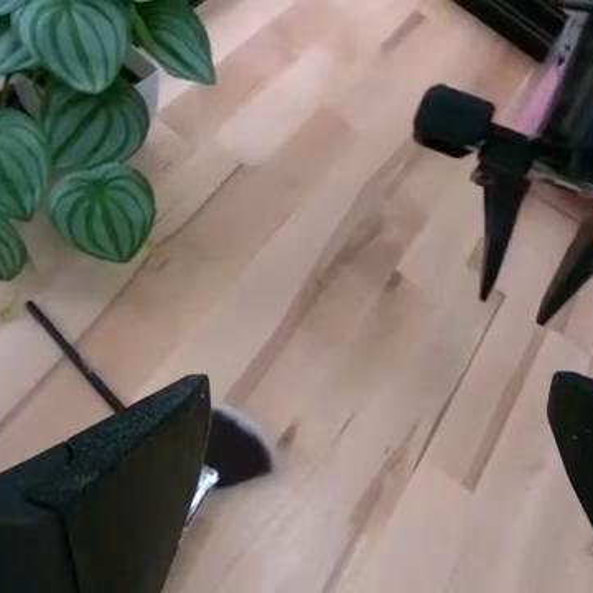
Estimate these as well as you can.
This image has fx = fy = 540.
In this wrist camera shot, should the brush at (x=238, y=455) be moved to the right or to the left to line up with the gripper?
Right.
Looking at the frame, which way is the plant at (x=15, y=157) from the brush at (x=238, y=455), up or down?
Up.
moving the gripper 4 inches forward: do the fingertips end up short of the plant at (x=15, y=157)?
Yes.
Which way, left or right, should the brush at (x=238, y=455) be dragged across the image to reach the plant at (x=15, y=157)?
Left.
